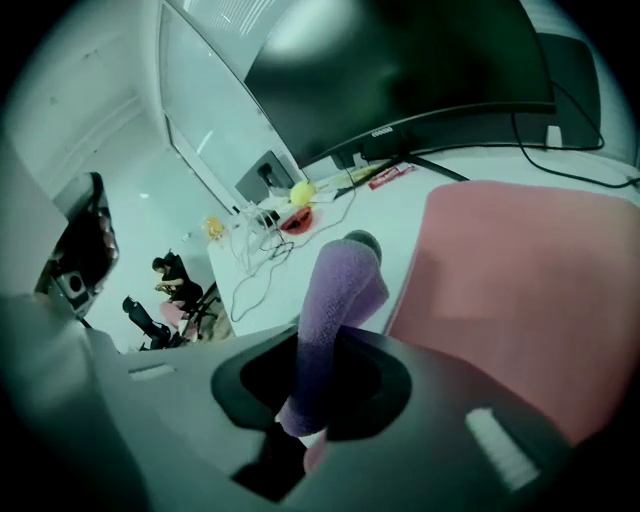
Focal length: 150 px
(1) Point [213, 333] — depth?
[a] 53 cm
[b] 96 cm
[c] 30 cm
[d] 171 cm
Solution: [d]
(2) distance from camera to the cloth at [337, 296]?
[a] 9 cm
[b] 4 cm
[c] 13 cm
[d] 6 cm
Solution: [a]
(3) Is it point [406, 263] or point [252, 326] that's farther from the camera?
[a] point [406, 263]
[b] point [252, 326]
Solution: [b]
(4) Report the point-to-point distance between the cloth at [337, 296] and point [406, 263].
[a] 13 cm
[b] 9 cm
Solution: [a]
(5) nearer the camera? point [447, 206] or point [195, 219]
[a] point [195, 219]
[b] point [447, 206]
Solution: [b]
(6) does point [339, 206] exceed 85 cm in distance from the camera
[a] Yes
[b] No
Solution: [b]
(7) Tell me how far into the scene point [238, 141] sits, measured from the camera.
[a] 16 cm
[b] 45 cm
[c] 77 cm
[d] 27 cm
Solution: [c]
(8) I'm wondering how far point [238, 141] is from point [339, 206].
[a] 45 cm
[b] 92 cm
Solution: [b]
